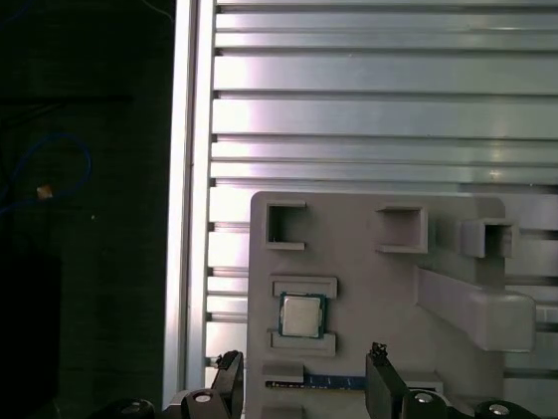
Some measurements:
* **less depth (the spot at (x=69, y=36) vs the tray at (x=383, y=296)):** The tray at (x=383, y=296).
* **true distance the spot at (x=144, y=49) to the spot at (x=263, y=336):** 1.20 metres.
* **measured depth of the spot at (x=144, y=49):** 1.27 metres.
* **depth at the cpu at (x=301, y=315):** 0.33 metres.
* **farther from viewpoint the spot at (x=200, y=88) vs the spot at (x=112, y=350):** The spot at (x=112, y=350).
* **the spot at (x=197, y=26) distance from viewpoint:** 0.36 metres.
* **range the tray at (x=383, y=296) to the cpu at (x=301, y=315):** 0.07 metres.
